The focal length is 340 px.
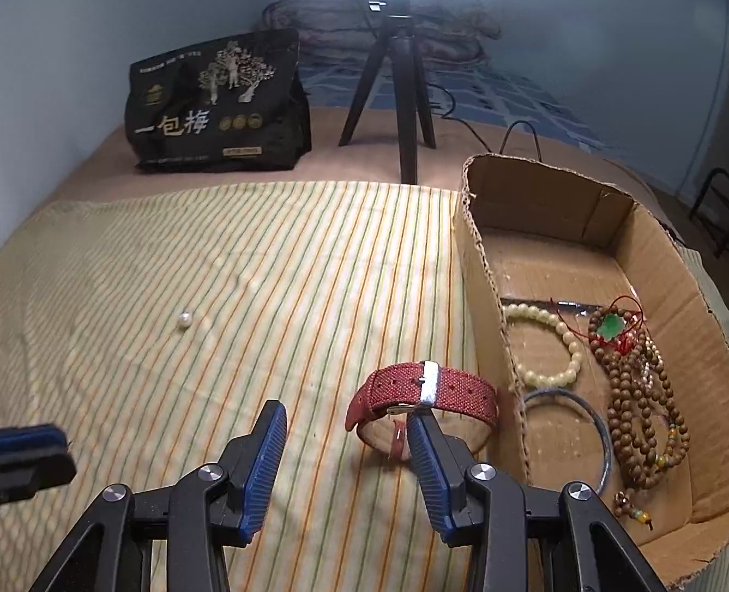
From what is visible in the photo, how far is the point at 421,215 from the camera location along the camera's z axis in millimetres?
267

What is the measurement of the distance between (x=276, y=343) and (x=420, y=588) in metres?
0.146

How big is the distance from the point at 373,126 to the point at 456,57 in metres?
0.719

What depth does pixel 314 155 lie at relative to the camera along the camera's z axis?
0.356 metres

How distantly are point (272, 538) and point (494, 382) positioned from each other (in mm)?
117

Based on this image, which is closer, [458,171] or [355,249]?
[355,249]

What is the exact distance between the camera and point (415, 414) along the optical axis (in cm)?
10.3

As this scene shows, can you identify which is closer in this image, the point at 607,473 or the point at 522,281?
the point at 607,473

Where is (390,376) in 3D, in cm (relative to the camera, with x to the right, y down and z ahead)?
(0.9, 2.8, 11.3)

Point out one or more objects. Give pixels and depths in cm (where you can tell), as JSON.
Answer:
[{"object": "cream bead bracelet", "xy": [561, 342]}, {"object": "green pendant", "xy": [611, 329], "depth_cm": 18.3}, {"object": "red watch", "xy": [422, 391], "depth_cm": 10.6}, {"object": "thin blue bangle", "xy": [604, 440]}, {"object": "black bag", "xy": [217, 107], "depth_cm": 30.2}, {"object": "small black tripod", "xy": [397, 85], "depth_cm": 27.4}]

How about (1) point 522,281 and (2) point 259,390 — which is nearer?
(2) point 259,390

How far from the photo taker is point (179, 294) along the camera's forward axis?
0.207 meters

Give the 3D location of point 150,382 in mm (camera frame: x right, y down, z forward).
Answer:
(-123, 48, 160)

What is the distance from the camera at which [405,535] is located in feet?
0.384

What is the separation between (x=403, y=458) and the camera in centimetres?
14.1

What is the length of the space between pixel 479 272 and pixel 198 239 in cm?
21.3

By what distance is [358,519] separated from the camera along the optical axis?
122 mm

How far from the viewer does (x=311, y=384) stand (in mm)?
165
